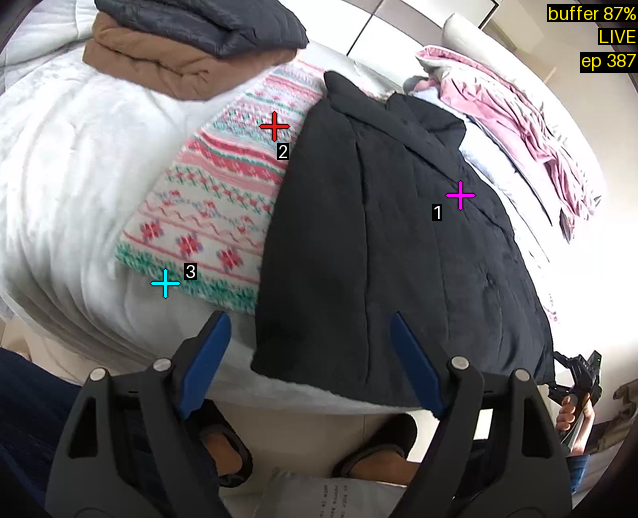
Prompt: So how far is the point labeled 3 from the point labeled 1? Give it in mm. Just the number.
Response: 503

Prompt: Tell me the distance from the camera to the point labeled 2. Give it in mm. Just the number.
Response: 271

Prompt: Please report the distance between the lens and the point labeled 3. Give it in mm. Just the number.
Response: 142

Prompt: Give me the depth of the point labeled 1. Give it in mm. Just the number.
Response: 420

